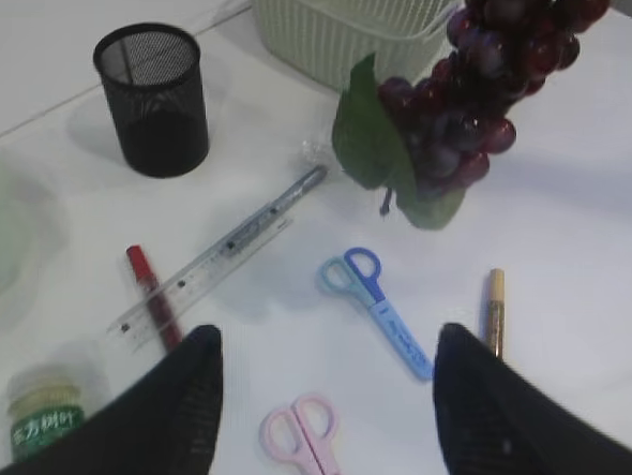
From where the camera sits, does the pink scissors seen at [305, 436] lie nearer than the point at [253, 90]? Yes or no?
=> yes
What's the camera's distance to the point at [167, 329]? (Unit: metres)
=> That's 0.393 metres.
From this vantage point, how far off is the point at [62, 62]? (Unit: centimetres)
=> About 56.5 centimetres.
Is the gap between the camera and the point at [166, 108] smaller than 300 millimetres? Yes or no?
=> no
